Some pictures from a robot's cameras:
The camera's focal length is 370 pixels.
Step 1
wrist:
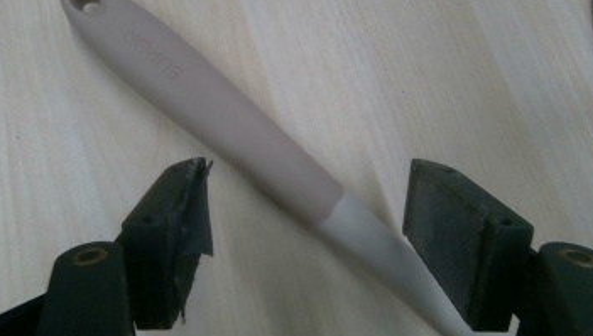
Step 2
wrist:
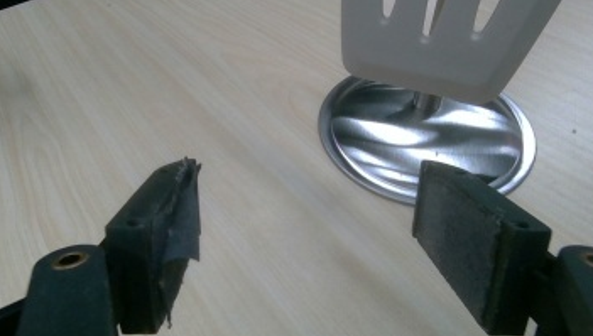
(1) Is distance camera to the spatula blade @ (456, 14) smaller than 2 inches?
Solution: No
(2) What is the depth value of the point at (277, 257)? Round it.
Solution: I'd estimate 8 inches.
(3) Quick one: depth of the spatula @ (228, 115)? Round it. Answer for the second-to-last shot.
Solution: The spatula @ (228, 115) sits about 4 inches away.
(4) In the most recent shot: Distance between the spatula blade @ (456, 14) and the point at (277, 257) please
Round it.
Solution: 6 inches
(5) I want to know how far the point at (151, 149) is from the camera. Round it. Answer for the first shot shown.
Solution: Depth: 5 inches.
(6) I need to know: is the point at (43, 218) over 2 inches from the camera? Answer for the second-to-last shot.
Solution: Yes
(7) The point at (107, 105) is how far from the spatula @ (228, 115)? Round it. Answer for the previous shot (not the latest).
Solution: They're about 2 inches apart.
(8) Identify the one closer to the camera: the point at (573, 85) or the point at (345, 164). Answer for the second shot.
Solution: Closer: the point at (345, 164)
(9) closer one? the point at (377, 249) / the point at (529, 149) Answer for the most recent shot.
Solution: The point at (377, 249) is closer to the camera.
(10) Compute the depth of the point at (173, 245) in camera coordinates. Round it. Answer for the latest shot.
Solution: 3 inches from the camera.
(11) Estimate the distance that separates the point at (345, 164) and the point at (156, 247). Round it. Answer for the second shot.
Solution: Roughly 8 inches.
